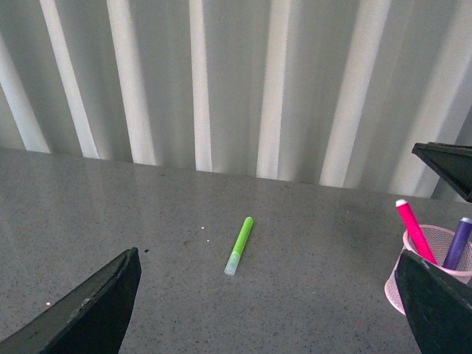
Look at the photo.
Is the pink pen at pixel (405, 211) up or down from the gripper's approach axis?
down
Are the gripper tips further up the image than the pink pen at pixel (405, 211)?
no
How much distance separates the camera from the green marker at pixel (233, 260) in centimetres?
48.0
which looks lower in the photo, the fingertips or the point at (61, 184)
the fingertips
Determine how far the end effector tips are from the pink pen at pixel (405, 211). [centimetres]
30.0
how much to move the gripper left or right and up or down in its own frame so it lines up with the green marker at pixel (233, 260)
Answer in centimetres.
left: 1.3, then down: 25.5
